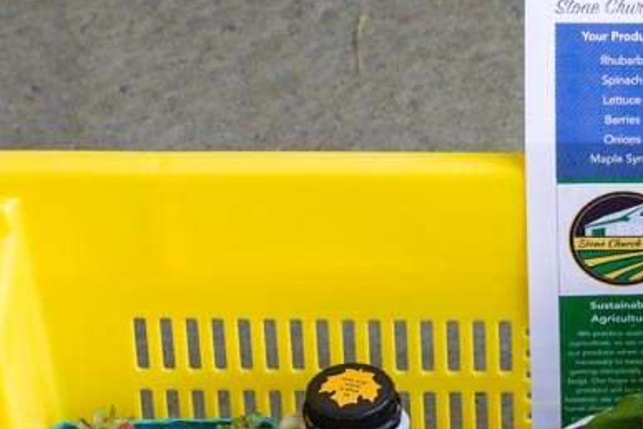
Question: What distance is the black bottle cap located at x=351, y=404 from the camera at?
A) 95.9 centimeters B) 48.1 centimeters
Answer: A

